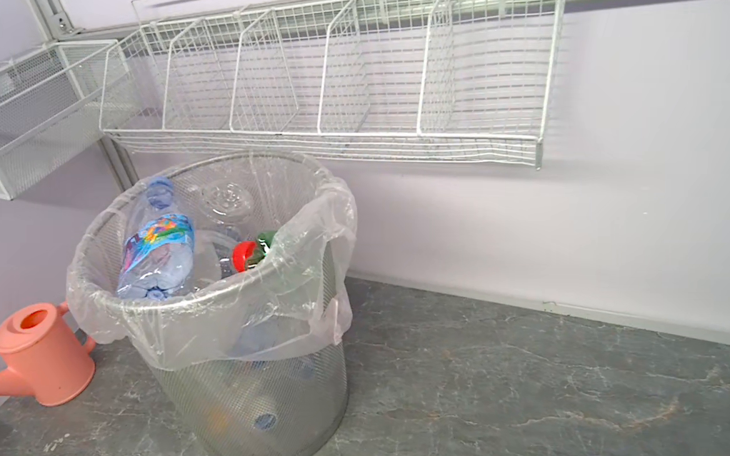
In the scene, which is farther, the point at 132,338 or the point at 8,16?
the point at 8,16

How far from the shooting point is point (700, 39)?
517 mm

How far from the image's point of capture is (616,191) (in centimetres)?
62.0

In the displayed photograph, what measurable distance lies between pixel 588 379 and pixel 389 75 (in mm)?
426

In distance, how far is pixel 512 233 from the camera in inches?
27.41

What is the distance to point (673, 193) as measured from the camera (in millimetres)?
598

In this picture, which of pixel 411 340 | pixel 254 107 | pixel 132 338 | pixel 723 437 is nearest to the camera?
pixel 132 338

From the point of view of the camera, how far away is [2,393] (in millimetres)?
607

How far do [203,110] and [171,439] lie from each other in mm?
479

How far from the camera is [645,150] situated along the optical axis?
0.585 metres

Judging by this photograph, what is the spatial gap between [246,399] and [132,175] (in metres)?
0.632

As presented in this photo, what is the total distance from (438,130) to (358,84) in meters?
0.117

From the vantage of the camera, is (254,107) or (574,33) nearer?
(574,33)

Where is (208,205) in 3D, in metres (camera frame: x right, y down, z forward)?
(-0.197, -0.025, 0.585)

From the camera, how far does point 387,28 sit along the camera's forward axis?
1.983 feet

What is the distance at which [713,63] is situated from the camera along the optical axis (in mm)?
524

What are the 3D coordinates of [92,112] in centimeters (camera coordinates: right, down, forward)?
(-40.4, -15.9, 68.8)

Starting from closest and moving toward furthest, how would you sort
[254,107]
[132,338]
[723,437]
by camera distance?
[132,338]
[723,437]
[254,107]

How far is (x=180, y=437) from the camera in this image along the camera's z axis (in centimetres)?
59.5

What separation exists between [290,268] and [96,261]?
0.224m

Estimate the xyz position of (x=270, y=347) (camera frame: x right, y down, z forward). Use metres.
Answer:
(-0.087, 0.102, 0.420)

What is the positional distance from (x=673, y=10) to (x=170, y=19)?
60.0 cm
